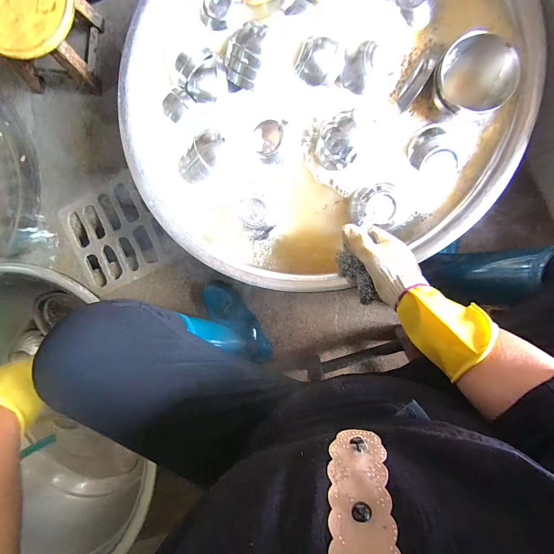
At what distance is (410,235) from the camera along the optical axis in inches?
20.87

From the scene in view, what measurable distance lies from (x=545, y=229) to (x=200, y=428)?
71.9 cm

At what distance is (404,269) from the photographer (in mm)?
399

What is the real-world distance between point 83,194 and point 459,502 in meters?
0.999

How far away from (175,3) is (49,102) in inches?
20.26

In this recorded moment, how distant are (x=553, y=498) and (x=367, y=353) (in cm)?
48.5

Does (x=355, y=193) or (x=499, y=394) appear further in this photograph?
(x=355, y=193)

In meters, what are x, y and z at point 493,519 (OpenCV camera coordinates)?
(0.113, 0.126, 0.149)

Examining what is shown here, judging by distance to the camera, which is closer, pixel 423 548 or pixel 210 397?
pixel 423 548

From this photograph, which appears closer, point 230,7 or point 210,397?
point 210,397

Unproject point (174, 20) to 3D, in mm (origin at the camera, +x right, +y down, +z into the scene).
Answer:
(-205, -511, 571)

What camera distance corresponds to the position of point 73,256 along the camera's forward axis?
83.2 centimetres

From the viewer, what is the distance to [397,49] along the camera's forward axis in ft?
1.723

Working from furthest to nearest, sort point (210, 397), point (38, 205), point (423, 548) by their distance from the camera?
1. point (38, 205)
2. point (210, 397)
3. point (423, 548)

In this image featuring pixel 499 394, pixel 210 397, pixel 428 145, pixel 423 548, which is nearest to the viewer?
pixel 423 548

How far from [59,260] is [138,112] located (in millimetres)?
518

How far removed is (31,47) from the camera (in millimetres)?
627

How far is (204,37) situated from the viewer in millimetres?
587

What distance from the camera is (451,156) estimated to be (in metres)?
0.509

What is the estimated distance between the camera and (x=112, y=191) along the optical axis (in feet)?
2.668

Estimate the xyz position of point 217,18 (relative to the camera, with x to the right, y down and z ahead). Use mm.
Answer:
(-117, -511, 567)

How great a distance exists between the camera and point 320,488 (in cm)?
19.0

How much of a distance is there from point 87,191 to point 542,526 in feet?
3.349
